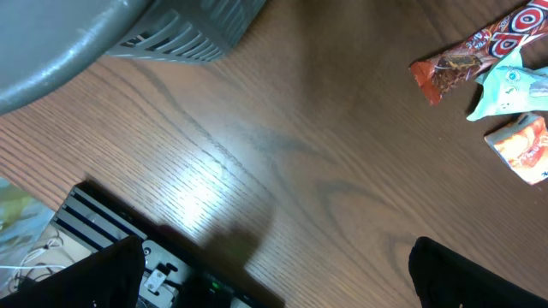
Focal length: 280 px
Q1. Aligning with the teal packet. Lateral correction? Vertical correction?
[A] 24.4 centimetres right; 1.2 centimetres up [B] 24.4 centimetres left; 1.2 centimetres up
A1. [A]

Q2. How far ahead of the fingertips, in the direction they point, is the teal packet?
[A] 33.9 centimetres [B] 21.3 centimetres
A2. [B]

